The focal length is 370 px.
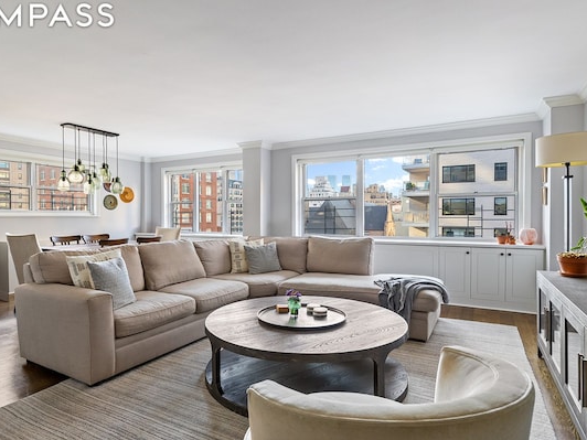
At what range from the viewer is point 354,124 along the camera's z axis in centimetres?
509

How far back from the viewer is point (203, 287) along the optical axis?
12.0 ft

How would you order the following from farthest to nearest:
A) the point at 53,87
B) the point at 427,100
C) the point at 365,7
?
the point at 427,100 → the point at 53,87 → the point at 365,7

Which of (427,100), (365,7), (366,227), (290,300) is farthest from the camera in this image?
(366,227)

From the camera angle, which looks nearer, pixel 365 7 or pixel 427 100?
pixel 365 7

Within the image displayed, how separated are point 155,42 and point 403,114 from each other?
10.1 feet

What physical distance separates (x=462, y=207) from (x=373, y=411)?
5.06m

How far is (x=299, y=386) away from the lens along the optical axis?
96.8 inches

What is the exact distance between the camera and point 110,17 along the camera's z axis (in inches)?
87.1

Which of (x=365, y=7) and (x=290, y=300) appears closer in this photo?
(x=365, y=7)

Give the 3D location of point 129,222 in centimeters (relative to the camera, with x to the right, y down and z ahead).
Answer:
(-339, 4, 746)

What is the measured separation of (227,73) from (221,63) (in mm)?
217

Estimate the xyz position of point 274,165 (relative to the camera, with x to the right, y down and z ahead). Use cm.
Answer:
(-34, -95, 648)

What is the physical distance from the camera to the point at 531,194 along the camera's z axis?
4833 mm

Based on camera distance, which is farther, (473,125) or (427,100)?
(473,125)

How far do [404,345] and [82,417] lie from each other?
2.55m

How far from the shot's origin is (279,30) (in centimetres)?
244

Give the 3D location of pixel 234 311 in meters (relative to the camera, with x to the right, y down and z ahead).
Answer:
(-0.46, 0.71, 2.85)

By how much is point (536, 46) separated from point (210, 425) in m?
3.39

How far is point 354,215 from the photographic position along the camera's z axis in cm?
606

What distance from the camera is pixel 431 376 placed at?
2.74 meters

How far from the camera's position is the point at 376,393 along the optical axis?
85.2 inches

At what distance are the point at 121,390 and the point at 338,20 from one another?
280cm
